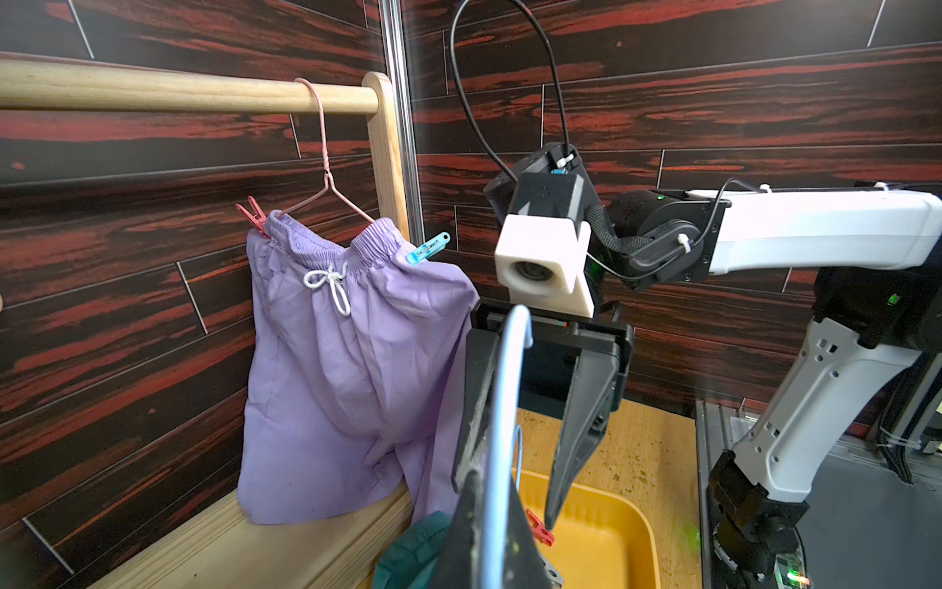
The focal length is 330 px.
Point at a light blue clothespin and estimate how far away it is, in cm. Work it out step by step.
Pixel: (433, 246)
Edge pixels: (408, 261), (449, 236)
Size in the image = √((449 − 408)² + (261 − 236)²) = 48 px
True size ≈ 5.7 cm
Depth = focal length × true size / size in the image = 330 × 5.7 / 48 = 39.2 cm
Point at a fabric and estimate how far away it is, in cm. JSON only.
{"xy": [358, 381], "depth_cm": 44.4}
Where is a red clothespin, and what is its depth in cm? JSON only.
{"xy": [256, 222], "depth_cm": 45.7}
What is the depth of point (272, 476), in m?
0.507
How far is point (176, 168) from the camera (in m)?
0.442
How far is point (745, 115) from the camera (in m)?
0.509
